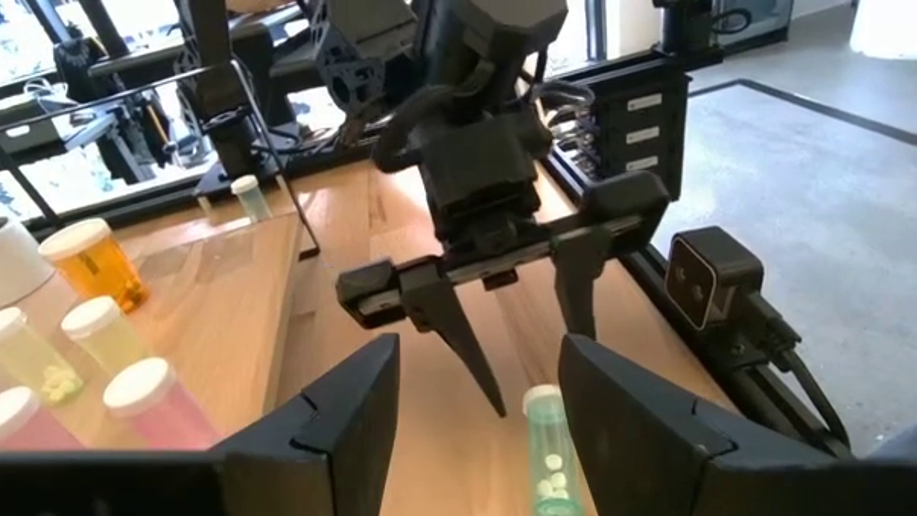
If I'm facing the camera, should I look to my right or left of the pink bottle at pixel 148,401 to find the greenish medicine bottle at pixel 557,489?
left

Moving from the white cap at pixel 9,410 to the pink bottle at pixel 148,401, does the horizontal pixel coordinate increase?
yes

If a marble started at the white cap at pixel 9,410 and rolled straight toward the left edge of the photo, would it cross the photo's centre line?
no

